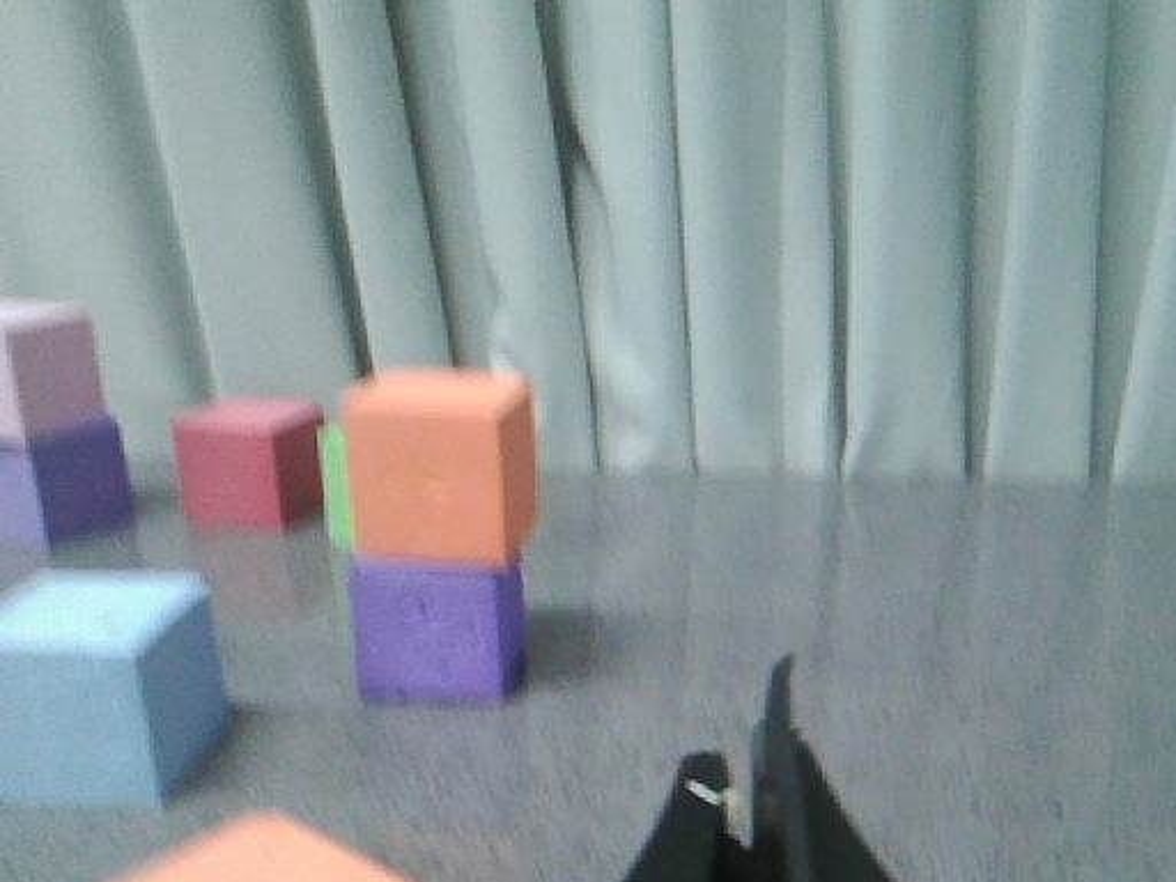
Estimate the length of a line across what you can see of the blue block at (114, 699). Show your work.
True size ≈ 8.8 cm
Edge pixels: (114, 573), (114, 805)
Apparent size = 805 − 573 = 232 px
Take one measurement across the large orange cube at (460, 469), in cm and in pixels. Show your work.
True size ≈ 7.5 cm
Edge pixels: (347, 469), (536, 469)
Apparent size = 536 − 347 = 189 px
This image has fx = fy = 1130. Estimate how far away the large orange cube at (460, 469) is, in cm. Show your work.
Depth = focal length × true size ÷ apparent size = 1130 × 7.5 ÷ 189 = 44.8 cm
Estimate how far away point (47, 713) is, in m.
0.388
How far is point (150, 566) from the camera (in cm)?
60.9
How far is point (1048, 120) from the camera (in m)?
0.709
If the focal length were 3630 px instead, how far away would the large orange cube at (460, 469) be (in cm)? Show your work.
Depth = focal length × true size ÷ apparent size = 3630 × 7.5 ÷ 189 = 144.0 cm
